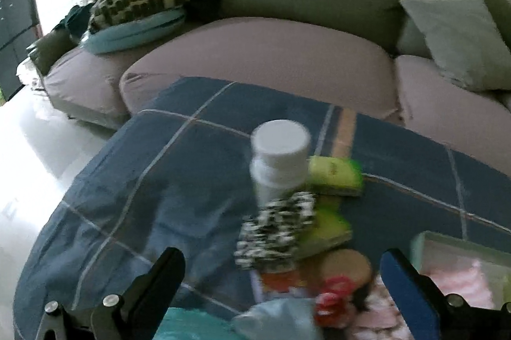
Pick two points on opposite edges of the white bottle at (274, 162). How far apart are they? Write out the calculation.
True size ~ 5.5 cm
Endpoints: (251, 162), (308, 164)
Apparent size = sqrt((308 - 251)**2 + (164 - 162)**2) = 57 px
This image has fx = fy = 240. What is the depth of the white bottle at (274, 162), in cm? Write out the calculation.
Distance from the camera = focal length * true size / apparent size = 240 * 5.5 / 57 = 23.2 cm
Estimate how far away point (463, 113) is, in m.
0.461
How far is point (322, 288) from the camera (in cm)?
21.6
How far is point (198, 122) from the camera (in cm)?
34.6
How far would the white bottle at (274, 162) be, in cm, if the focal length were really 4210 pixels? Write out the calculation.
Distance from the camera = focal length * true size / apparent size = 4210 * 5.5 / 57 = 406.2 cm
